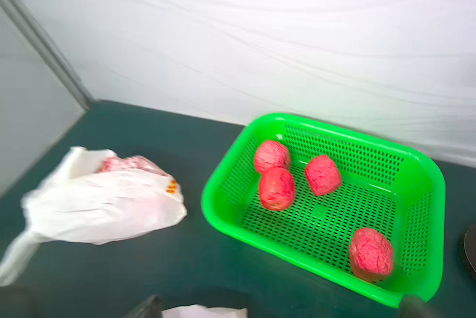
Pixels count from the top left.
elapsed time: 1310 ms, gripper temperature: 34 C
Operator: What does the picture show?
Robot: It shows a green basket with reddish-pink round objects in it, next to a white plastic bag on a dark surface.
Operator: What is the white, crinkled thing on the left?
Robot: It is a plastic bag.
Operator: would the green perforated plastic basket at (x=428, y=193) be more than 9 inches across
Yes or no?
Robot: yes
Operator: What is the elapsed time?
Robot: The elapsed time is 1310 ms.
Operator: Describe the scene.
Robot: A bright green perforated plastic basket holding four crumpled-looking reddish-pink round objects sits on a dark green surface. To its left is a white plastic bag with something pinkish-red showing through it. A pale wall or sheet is behind them.
